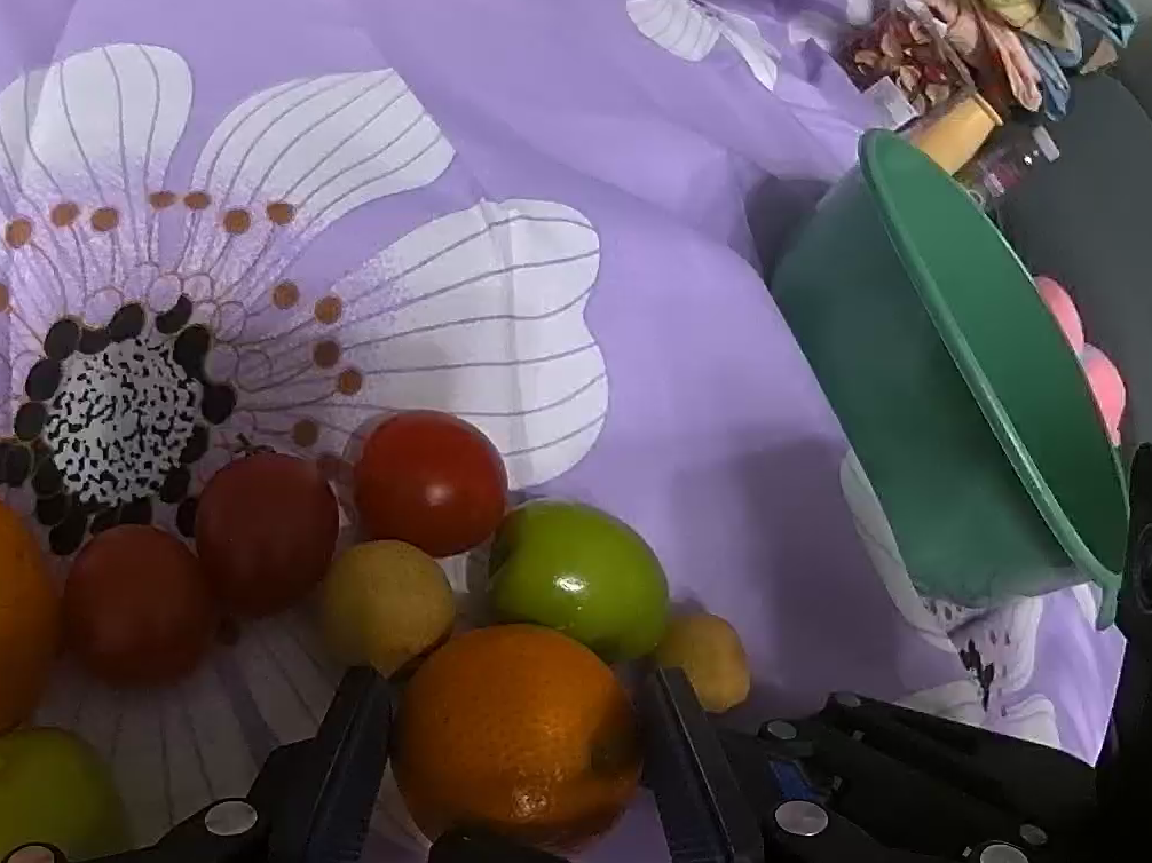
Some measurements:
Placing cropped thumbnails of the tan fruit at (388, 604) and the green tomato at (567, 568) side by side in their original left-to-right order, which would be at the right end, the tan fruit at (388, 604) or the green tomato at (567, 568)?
the green tomato
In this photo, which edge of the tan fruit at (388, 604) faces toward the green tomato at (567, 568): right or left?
right
